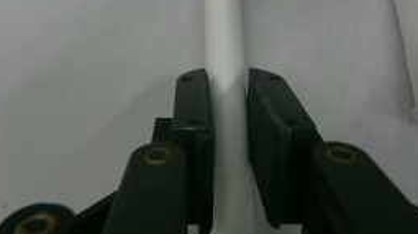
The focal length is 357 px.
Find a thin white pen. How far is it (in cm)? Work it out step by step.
Pixel: (223, 43)
Edges: (209, 75), (247, 75)
Apparent span = 247 − 209 = 38 px
Real span ≈ 1.1 cm
Depth = focal length × real span / apparent span = 357 × 1.1 / 38 = 10.3 cm
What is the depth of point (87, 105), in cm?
11.8
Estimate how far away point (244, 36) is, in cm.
12.4
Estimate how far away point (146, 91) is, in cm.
12.0
